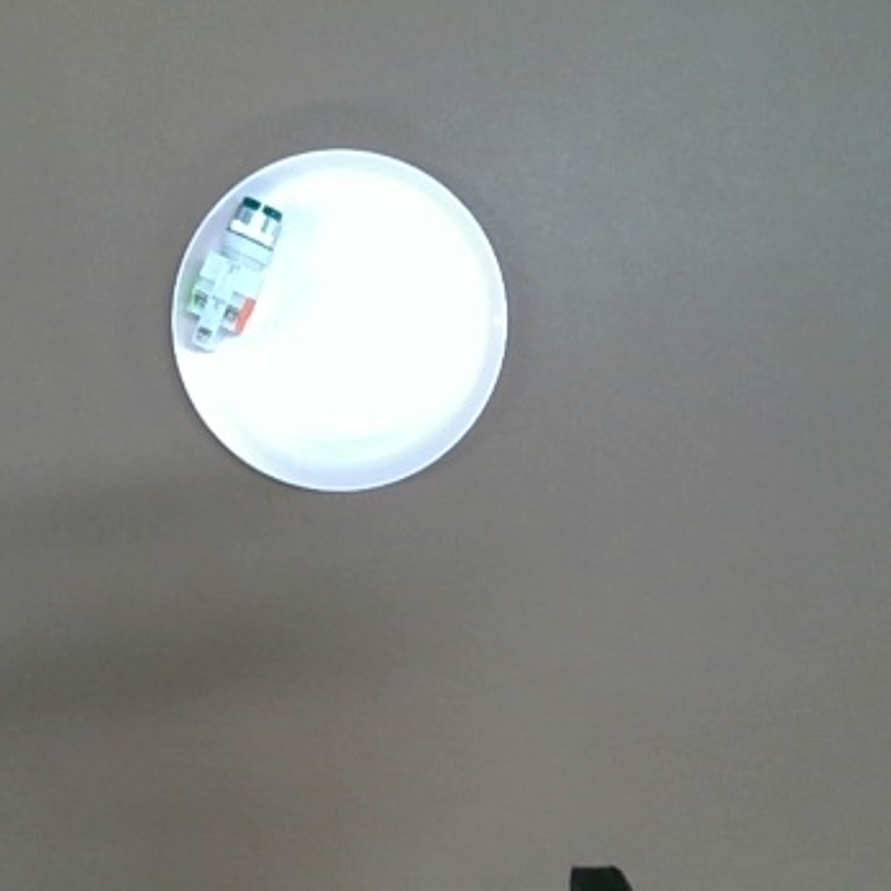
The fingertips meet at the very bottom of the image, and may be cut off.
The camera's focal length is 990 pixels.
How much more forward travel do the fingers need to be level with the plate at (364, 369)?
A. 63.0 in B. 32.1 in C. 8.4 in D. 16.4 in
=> D. 16.4 in
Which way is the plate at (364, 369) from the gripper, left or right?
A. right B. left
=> A. right
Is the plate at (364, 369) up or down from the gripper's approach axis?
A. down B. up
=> B. up
